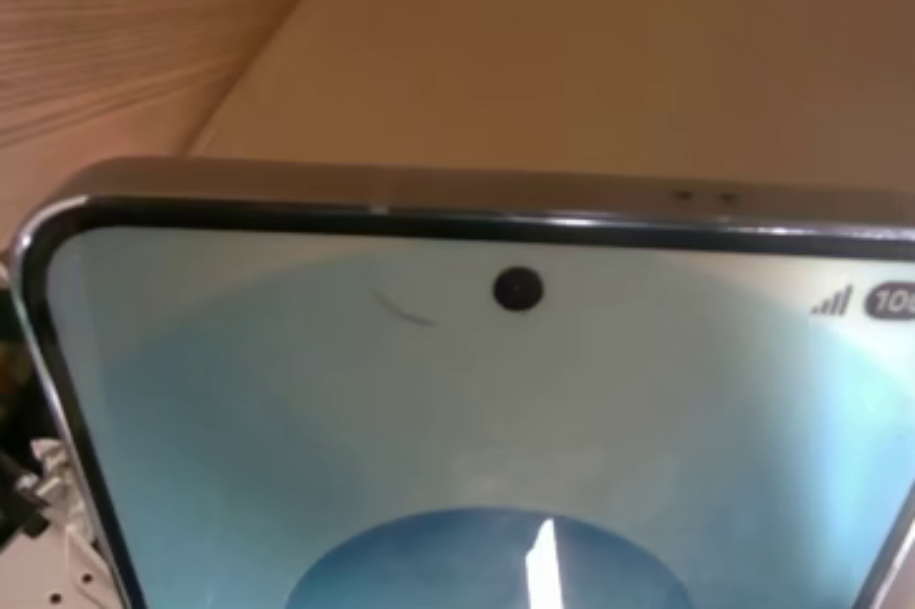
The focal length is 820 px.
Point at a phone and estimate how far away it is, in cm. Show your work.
Position in the image: (516, 428)
Endpoints: (91, 505), (909, 535)
Span in the image = √((909 - 91)² + (535 - 505)²) = 819 px
Physical span ≈ 7.3 cm
Depth = focal length · physical span / span in the image = 820 · 7.3 / 819 = 7.3 cm
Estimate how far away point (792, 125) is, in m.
0.780
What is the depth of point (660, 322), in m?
0.062
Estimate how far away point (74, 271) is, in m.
0.061
